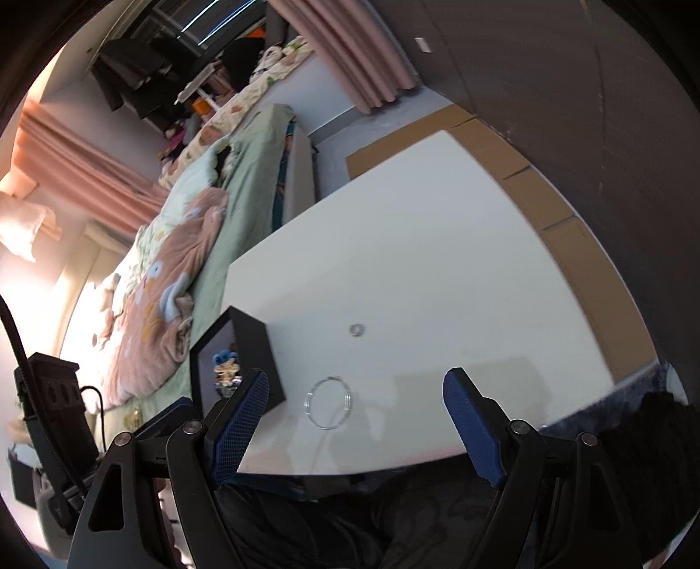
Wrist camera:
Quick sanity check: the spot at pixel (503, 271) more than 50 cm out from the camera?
no
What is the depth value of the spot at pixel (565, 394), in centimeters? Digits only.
12.9
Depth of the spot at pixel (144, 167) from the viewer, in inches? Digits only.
58.9
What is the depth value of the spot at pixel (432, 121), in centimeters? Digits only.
105.3
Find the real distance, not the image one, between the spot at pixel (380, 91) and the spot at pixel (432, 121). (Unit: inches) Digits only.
17.8
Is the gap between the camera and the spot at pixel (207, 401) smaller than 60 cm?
yes
